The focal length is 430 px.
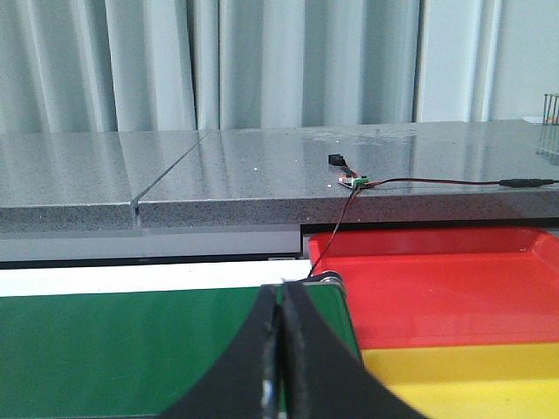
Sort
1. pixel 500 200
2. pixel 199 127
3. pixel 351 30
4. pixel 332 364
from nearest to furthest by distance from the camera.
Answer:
pixel 332 364, pixel 500 200, pixel 351 30, pixel 199 127

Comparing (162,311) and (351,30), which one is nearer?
(162,311)

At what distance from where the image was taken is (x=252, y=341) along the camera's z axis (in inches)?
3.26

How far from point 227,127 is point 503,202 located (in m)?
0.791

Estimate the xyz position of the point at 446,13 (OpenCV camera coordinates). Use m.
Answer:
(0.434, -0.474, 1.107)

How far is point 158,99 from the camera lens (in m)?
1.183

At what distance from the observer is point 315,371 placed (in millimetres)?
72

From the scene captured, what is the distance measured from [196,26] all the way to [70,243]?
0.733m

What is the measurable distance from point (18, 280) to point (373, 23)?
3.279 ft

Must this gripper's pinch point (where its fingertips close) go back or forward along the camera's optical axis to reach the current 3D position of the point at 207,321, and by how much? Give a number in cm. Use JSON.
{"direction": "forward", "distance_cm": 24.0}

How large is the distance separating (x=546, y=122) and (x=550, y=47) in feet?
0.651

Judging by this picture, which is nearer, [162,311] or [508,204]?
[162,311]

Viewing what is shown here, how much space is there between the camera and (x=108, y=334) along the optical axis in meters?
0.345

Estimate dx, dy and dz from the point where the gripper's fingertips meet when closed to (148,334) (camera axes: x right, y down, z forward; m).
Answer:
(-0.104, 0.075, 0.226)

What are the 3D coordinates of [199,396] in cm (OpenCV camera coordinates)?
(-1.2, 3.0, 6.6)

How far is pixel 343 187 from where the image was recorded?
2.007 ft

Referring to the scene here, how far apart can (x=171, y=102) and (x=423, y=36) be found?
2.274 ft

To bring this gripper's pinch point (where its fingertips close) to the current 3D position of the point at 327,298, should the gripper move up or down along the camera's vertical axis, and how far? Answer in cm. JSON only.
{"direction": "down", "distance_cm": 5.6}

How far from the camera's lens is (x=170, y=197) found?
1.946 feet

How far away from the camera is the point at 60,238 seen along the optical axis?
0.604 meters

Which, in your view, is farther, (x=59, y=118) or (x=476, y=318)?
(x=59, y=118)

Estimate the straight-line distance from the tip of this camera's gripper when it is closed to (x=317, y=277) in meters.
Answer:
0.307

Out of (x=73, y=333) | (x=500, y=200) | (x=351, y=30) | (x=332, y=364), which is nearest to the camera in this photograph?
(x=332, y=364)

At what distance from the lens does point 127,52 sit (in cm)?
115.4

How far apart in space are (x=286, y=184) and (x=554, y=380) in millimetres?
388

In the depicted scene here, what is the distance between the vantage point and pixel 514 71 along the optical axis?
3.736 ft

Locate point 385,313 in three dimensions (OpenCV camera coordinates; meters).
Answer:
(0.119, 0.126, 0.473)
